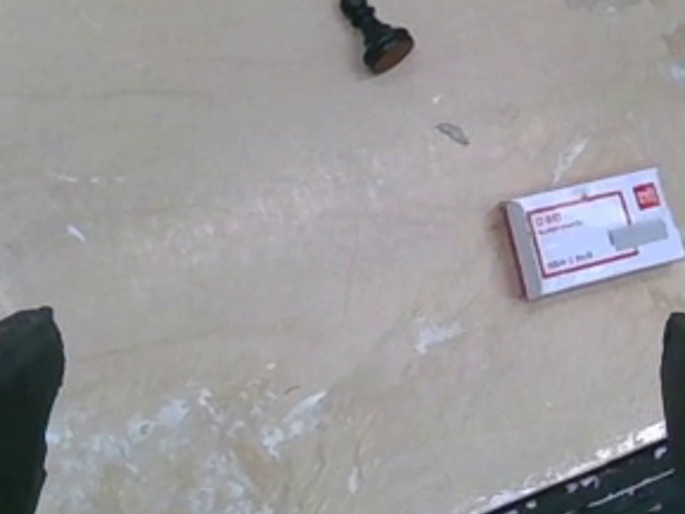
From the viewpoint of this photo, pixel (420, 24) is 0.402 m away.
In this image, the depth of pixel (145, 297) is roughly 0.368 m.
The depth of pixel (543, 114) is 0.409 m.
